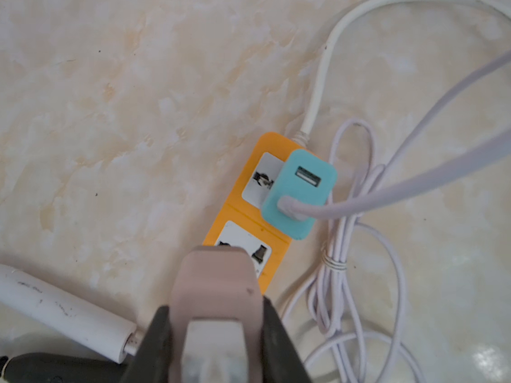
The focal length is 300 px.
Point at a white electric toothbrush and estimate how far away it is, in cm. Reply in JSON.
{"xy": [52, 304], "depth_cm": 22.1}
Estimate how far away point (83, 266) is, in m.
0.245
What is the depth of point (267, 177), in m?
0.203
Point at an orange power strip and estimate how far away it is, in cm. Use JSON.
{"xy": [237, 215], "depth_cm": 20.3}
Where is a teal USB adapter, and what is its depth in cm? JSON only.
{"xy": [300, 195], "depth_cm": 15.7}
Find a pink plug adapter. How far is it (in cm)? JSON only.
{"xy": [213, 284], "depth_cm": 8.3}
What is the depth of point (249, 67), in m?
0.250
